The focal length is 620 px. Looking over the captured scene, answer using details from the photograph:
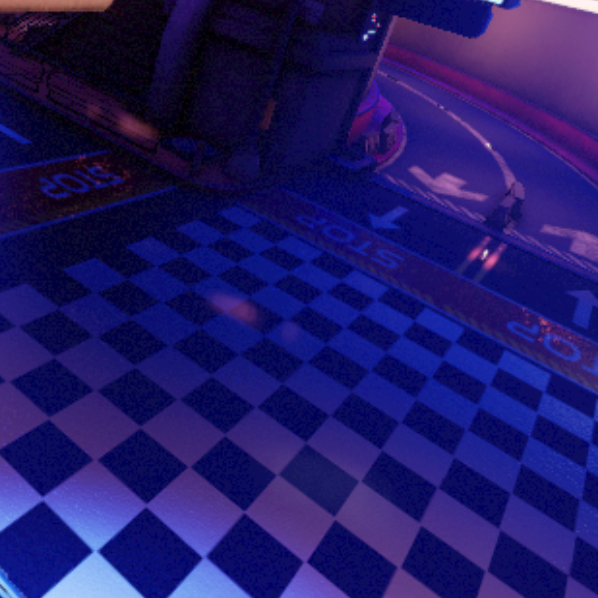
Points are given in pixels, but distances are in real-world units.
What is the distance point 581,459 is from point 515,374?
2.20m

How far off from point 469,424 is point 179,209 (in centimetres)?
805

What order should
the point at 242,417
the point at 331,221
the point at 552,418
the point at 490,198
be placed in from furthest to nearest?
the point at 490,198, the point at 331,221, the point at 552,418, the point at 242,417

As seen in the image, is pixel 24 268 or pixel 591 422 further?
pixel 591 422

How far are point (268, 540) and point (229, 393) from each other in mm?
2567

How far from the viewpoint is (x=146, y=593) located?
709 centimetres

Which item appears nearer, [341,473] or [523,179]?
[341,473]

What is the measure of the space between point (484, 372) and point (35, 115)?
1427cm

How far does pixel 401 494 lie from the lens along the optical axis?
9.94m

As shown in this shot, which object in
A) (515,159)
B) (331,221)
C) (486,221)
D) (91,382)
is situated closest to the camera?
(91,382)

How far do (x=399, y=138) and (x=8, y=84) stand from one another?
1775cm

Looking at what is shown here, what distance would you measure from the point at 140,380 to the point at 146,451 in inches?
55.9

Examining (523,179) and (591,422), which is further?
(523,179)

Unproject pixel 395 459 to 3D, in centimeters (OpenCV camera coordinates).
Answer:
(136, 238, 1053)

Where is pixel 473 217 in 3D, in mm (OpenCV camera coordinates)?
(5761, -2974, 22669)

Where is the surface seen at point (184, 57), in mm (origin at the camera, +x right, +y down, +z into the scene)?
(-3566, -7627, 18321)

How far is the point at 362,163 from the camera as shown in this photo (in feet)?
74.3

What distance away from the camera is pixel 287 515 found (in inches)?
345

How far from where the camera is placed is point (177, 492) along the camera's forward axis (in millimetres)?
8321

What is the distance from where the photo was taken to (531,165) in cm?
3333

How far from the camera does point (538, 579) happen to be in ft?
31.6

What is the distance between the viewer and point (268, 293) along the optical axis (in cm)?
1343

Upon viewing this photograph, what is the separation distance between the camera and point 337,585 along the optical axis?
822cm
